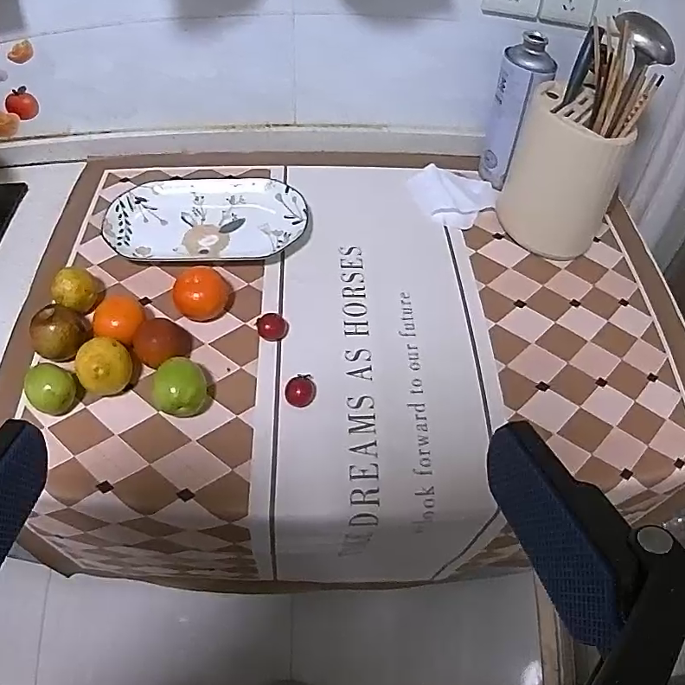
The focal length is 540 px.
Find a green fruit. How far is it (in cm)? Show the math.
Pixel: (181, 385)
Opposite edges: (179, 356), (179, 416)
Span in pixels = 416 − 356 = 60 px
Physical span ≈ 6.1 cm
Distance from the camera = focal length × physical span / span in pixels = 540 × 6.1 / 60 = 54.9 cm
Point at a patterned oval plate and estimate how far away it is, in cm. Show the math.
Pixel: (166, 220)
Opposite edges: (103, 221), (307, 218)
Span in pixels = √((307 − 103)² + (221 − 218)²) = 204 px
Physical span ≈ 28.0 cm
Distance from the camera = focal length × physical span / span in pixels = 540 × 28.0 / 204 = 74.1 cm
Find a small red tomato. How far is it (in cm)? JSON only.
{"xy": [301, 388], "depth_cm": 55.1}
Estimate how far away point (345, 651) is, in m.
0.964
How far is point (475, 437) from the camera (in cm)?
50.6
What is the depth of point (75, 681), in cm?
90.0
